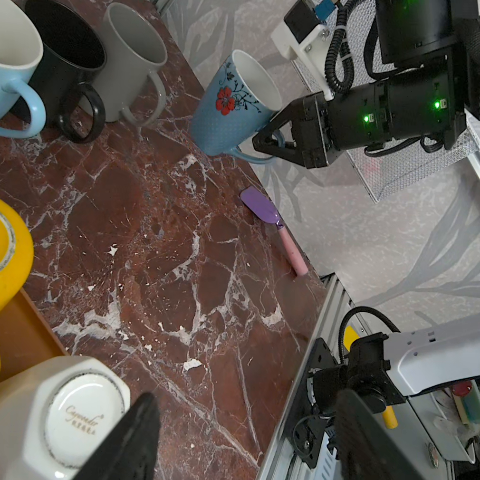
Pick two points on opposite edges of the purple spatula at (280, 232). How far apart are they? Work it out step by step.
Real span ≈ 20.0 cm
Endpoints: (247, 188), (308, 270)
Span in pixels = sqrt((308 - 247)^2 + (270 - 188)^2) = 102 px
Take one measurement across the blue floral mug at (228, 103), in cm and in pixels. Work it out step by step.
Real span ≈ 9.0 cm
Endpoints: (201, 98), (276, 112)
Span in pixels = sqrt((276 - 201)^2 + (112 - 98)^2) = 76 px
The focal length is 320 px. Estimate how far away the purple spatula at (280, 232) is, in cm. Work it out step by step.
Depth = focal length * real span / span in pixels = 320 * 20.0 / 102 = 62.7 cm
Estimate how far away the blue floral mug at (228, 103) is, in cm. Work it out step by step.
Depth = focal length * real span / span in pixels = 320 * 9.0 / 76 = 37.9 cm
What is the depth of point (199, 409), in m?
0.371
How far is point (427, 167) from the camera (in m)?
0.577
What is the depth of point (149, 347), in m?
0.357
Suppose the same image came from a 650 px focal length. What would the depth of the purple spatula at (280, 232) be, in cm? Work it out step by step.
Depth = focal length * real span / span in pixels = 650 * 20.0 / 102 = 127.5 cm
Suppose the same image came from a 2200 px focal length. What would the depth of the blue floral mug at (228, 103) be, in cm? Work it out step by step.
Depth = focal length * real span / span in pixels = 2200 * 9.0 / 76 = 260.5 cm
